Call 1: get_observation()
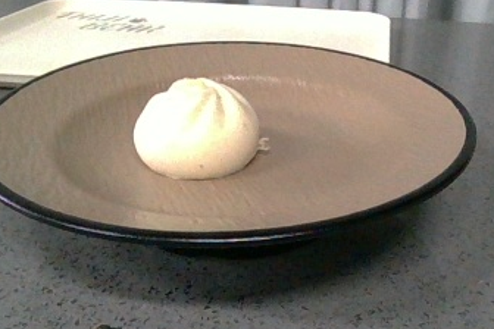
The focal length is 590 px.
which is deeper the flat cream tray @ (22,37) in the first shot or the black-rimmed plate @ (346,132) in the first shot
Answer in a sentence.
Of the flat cream tray @ (22,37) in the first shot and the black-rimmed plate @ (346,132) in the first shot, the camera is farther from the flat cream tray.
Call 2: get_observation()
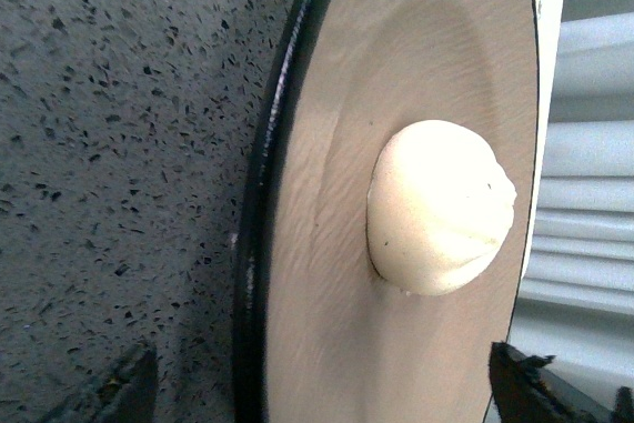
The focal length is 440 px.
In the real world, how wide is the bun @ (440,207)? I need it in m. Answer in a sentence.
Edge to edge, the bun @ (440,207) spans 0.045 meters.
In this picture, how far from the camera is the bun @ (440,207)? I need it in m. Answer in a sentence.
Relative to the camera, the bun @ (440,207) sits at a depth of 0.125 meters.
